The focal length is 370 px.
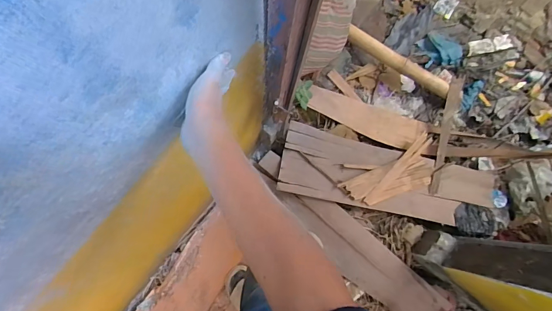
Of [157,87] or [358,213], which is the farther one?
[358,213]

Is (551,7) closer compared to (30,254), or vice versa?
(30,254)

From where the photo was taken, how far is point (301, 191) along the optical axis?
1.284m

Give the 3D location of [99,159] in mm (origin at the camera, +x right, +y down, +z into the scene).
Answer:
(-192, 4, 408)

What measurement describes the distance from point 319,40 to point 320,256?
3.407 ft

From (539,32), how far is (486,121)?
577 millimetres

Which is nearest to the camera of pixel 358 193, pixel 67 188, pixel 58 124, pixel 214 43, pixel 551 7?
pixel 58 124

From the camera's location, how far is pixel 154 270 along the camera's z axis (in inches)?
49.48

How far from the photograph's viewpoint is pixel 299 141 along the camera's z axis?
4.358ft

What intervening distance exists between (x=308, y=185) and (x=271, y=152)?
17.9 centimetres

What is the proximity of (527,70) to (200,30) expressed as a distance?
1726 mm

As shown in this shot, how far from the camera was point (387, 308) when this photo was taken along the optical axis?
1.216 metres

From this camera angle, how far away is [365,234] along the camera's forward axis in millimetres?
1252

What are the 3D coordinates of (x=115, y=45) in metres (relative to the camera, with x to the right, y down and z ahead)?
(-0.131, -0.089, 0.303)

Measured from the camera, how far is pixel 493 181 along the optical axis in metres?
1.458

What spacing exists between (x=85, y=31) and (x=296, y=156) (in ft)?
3.439

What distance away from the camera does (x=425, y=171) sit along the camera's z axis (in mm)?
1375

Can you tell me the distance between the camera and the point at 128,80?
13.92 inches

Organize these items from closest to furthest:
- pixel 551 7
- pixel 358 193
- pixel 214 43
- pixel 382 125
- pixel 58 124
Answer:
pixel 58 124
pixel 214 43
pixel 358 193
pixel 382 125
pixel 551 7

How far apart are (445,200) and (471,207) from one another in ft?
0.340

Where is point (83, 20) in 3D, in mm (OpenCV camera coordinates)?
(-132, -93, 257)

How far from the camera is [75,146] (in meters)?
0.350

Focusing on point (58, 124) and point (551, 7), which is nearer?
point (58, 124)
